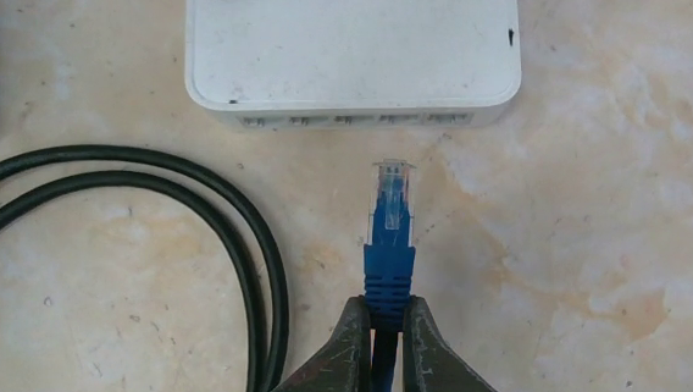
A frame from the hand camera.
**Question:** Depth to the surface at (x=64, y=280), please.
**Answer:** 0.182 metres

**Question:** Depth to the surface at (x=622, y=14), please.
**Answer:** 0.187 metres

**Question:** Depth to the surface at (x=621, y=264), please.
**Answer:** 0.172 metres

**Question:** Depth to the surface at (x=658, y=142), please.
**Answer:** 0.178 metres

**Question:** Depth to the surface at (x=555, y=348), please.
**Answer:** 0.169 metres

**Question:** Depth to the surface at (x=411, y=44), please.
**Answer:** 0.166 metres

